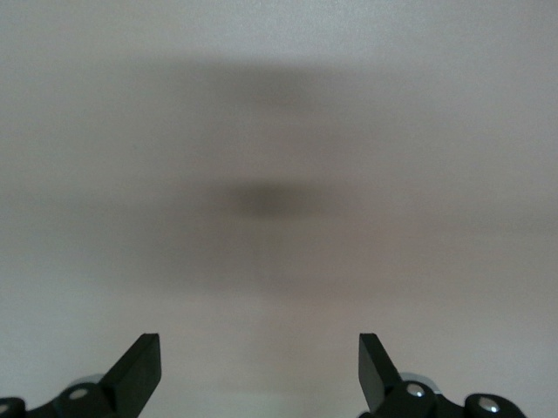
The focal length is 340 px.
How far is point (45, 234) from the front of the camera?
1.097ft

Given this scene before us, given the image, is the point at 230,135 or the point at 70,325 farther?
the point at 70,325

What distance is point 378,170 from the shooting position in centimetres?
30.3

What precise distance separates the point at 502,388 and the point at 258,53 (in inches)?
17.94

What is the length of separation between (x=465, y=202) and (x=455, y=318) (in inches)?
5.08

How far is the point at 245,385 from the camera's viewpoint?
397 mm

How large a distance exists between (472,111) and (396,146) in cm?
6.7

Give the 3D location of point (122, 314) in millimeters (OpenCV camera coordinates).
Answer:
(-176, 113, 371)

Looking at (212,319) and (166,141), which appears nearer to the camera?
(166,141)

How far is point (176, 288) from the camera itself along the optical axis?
14.29 inches

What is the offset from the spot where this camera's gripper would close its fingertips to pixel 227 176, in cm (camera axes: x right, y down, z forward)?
(-3.9, -9.6, 14.6)

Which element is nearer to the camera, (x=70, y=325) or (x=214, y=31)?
(x=214, y=31)

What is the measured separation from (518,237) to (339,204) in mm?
177

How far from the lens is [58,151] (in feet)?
0.987

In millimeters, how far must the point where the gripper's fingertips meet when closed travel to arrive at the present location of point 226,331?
221

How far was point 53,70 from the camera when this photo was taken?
10.73 inches

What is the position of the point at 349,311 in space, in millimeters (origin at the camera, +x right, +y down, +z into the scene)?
(71, 104, 355)

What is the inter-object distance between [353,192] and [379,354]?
0.669 ft

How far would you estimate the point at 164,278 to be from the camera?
0.358 metres

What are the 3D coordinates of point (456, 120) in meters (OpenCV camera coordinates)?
(0.147, -0.078, 0.283)

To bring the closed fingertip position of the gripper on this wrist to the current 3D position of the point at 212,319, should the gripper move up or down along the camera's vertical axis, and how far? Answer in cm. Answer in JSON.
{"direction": "down", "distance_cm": 5.3}

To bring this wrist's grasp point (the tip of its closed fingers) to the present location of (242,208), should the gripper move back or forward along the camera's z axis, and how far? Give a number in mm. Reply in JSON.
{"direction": "forward", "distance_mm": 159}

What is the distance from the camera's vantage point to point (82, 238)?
1.102 ft

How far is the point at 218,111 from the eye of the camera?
284 mm

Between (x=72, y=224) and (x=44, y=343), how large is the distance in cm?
16.6
